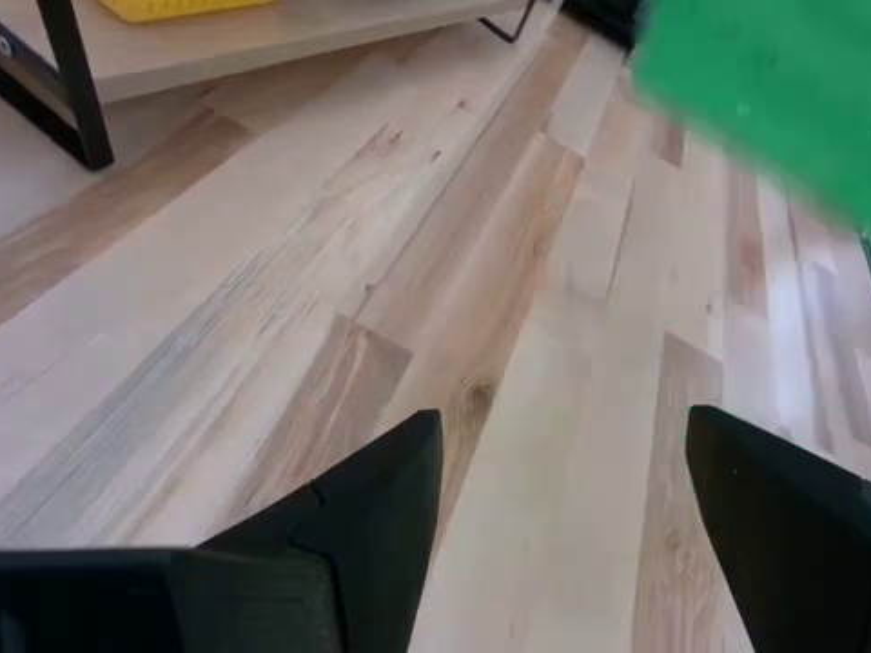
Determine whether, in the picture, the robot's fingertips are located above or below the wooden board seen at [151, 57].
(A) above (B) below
B
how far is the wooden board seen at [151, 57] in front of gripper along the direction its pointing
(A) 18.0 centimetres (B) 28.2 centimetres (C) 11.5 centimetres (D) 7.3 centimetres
A
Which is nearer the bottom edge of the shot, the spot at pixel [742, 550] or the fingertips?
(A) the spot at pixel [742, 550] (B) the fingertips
A
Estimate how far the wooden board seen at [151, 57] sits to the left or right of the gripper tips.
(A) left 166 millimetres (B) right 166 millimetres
A
